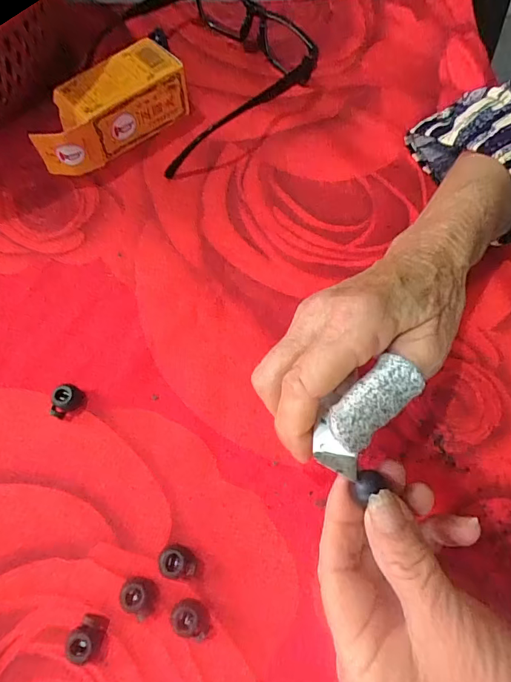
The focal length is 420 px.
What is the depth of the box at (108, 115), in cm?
29.6
